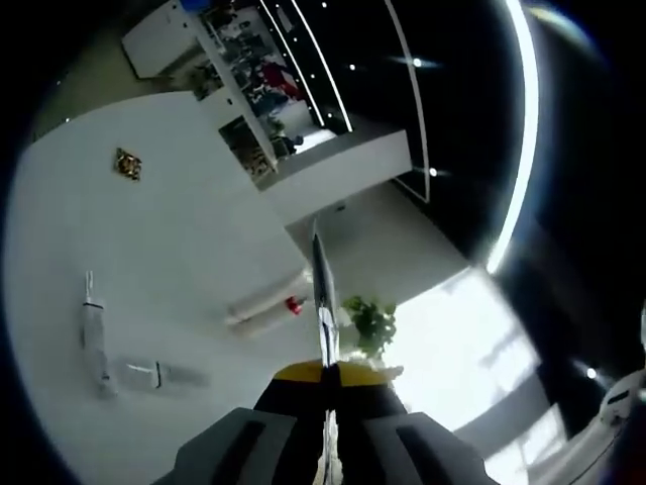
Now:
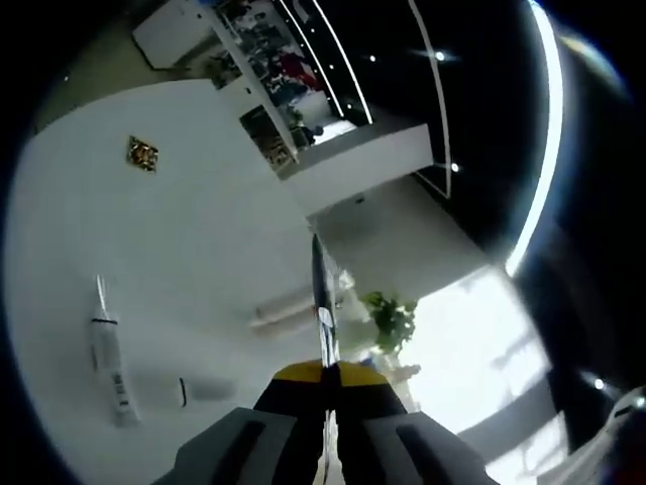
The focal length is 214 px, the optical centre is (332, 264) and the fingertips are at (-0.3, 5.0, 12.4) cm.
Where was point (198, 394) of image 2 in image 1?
[173, 377]
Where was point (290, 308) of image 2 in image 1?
[260, 306]
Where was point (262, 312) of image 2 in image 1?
[235, 310]
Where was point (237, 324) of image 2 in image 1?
[214, 322]
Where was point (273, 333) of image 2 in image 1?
[246, 331]
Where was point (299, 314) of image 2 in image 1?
[269, 311]
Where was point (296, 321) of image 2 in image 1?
[267, 318]
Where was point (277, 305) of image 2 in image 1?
[248, 303]
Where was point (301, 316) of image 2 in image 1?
[271, 313]
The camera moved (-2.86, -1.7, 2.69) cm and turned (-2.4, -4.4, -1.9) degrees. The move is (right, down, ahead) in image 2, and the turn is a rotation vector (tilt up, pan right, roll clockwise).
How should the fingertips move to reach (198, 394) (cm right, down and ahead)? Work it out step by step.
In image 1: (173, 377)
Lens distortion: significant, but it mostly cancels in the depth
Corrected for the turn = (173, 377) rotated by (2.4, 4.4, 1.9) degrees = (197, 356)
Disparity in y = 356 − 394 = -38 px
Pixels from centre = 356 − 264 = 92 px
Depth = (focal length × move down − pixels from centre × move ahead) ÷ disparity = (214 × (-1.7) − 92 × 2.69) ÷ (-38) = (-363.8 − 247.48) ÷ (-38) = -611.28 ÷ (-38) = 16.1 cm
Right of the camera ≈ -14.1 cm
Down from the camera ≈ 13.7 cm
From the fingertips = (right, down, depth) − fingertips = (-14.1, 13.7, 16.1) − (-0.3, 5.0, 12.4) = (-13.8, 8.7, 3.7) cm
Between the fingers? no
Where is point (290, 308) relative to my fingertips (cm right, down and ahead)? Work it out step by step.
In image 1: (260, 306)
Lens distortion: small
Corrected for the turn = (260, 306) rotated by (2.4, 4.4, 1.9) degrees = (277, 294)
Disparity in y = 294 − 308 = -14 px
Pixels from centre = 294 − 264 = 30 px
Depth = (focal length × move down − pixels from centre × move ahead) ÷ disparity = (214 × (-1.7) − 30 × 2.69) ÷ (-14) = (-363.8 − 80.7) ÷ (-14) = -444.5 ÷ (-14) = 31.8 cm
Right of the camera ≈ -6.5 cm
Down from the camera ≈ 6.8 cm
From the fingertips = (right, down, depth) − fingertips = (-6.5, 6.8, 31.8) − (-0.3, 5.0, 12.4) = (-6.2, 1.8, 19.4) cm
Between the fingers? no
